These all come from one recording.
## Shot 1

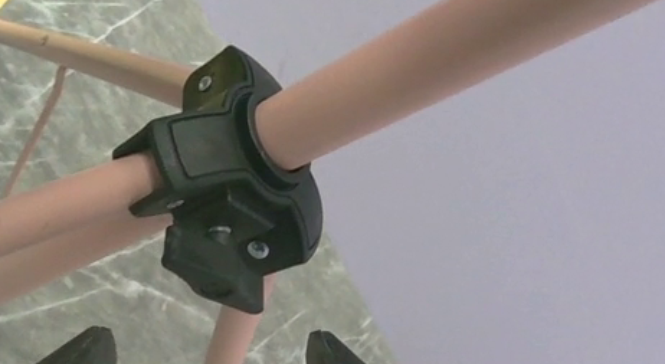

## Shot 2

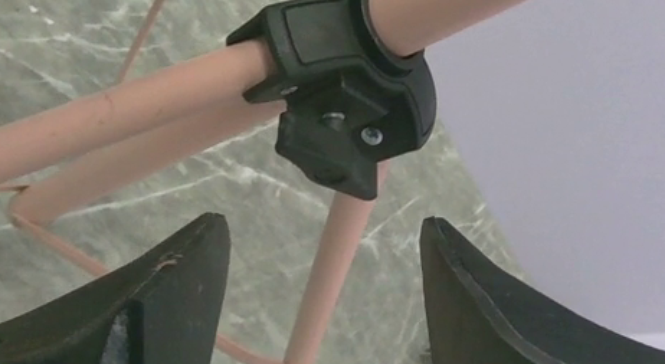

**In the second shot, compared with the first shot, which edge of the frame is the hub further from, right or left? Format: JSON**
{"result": "left"}

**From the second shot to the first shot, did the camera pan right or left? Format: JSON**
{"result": "right"}

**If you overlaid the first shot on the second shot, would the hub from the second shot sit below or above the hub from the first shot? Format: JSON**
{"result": "above"}

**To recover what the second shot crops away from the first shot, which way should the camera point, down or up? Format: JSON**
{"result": "up"}

